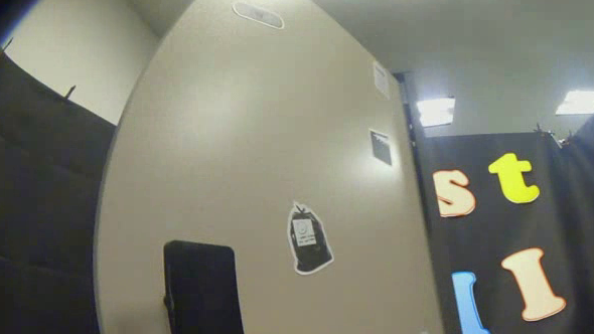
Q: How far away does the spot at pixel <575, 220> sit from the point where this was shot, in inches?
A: About 26.7 inches
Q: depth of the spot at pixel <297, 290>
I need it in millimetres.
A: About 159 millimetres
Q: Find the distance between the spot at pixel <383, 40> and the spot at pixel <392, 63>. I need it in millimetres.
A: About 255 millimetres
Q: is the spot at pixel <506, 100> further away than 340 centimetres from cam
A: No
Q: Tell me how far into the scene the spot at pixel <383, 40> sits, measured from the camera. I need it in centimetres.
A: About 198.2 centimetres
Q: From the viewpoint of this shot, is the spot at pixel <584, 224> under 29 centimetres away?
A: No
